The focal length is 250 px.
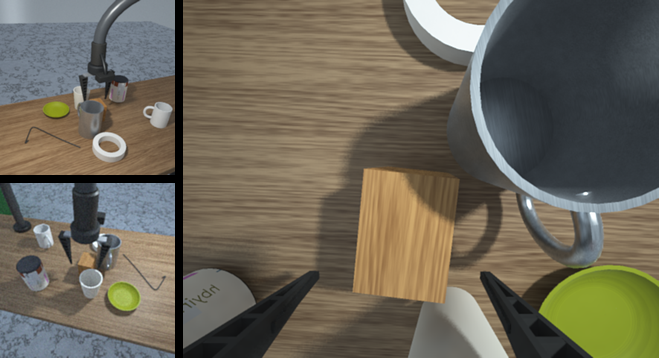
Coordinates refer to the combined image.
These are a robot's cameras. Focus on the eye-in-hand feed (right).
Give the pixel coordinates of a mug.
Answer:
(564, 112)

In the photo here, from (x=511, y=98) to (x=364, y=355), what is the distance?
235mm

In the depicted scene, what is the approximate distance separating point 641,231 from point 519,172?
0.105 metres

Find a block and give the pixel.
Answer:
(405,233)

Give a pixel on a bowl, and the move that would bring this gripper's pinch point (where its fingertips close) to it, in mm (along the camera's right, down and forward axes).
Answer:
[607,312], offset (155, 50, 54)

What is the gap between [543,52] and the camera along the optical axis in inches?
5.40

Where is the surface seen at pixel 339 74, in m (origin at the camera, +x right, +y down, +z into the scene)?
(-0.062, -0.080, 0.189)

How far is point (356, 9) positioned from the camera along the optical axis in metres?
0.185

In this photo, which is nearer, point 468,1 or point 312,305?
point 468,1

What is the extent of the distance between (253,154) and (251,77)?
0.195 feet

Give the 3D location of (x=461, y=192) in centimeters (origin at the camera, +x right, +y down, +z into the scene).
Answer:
(3.2, 1.0, 19.1)

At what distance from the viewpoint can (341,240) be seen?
0.198 m

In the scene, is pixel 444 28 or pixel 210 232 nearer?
pixel 444 28

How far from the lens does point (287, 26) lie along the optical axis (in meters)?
0.188

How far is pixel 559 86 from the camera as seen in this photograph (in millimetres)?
158

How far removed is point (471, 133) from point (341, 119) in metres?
0.132

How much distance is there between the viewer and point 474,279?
196 millimetres

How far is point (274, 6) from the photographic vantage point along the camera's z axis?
18.7 centimetres

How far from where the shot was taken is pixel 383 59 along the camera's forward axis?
0.187m

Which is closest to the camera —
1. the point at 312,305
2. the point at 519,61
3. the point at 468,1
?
the point at 519,61

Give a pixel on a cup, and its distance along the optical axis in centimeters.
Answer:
[455, 329], 13.5 centimeters
